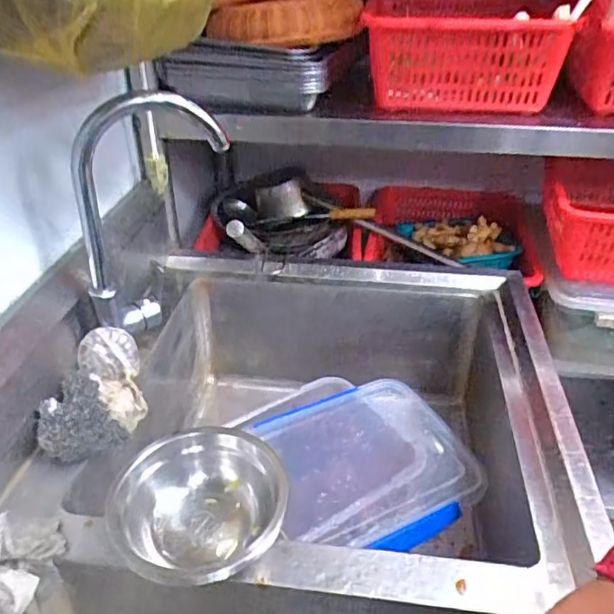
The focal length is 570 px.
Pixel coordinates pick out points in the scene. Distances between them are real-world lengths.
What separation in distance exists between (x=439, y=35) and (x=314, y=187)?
2.155 ft

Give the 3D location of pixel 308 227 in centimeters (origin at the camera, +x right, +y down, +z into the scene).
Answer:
(0.4, -17.1, 122.7)

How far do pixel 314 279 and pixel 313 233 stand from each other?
0.682 ft

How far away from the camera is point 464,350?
104.6 cm

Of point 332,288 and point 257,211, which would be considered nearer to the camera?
point 332,288

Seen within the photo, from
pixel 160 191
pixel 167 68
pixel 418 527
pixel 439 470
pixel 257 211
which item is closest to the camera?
pixel 418 527

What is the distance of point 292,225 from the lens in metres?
1.240

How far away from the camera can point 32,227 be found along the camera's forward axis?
72.3cm

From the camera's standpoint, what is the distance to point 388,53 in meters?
1.006

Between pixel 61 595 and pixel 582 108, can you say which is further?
pixel 582 108

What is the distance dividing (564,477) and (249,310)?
2.025 feet

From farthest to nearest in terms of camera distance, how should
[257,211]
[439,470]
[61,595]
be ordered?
[257,211] > [439,470] > [61,595]

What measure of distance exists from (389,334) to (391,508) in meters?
0.360

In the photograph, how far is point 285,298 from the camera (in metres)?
1.053

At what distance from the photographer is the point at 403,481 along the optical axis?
837mm

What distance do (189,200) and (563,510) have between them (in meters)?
1.002

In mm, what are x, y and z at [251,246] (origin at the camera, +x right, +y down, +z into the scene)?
(-101, -111, 1047)

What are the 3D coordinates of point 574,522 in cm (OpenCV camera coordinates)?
(28.5, 23.0, 60.7)

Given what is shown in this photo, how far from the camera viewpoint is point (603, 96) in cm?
96.7

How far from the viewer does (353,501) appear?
31.48 inches

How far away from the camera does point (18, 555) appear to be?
56.2 cm

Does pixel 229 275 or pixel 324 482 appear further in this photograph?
pixel 229 275

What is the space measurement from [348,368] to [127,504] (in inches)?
25.43
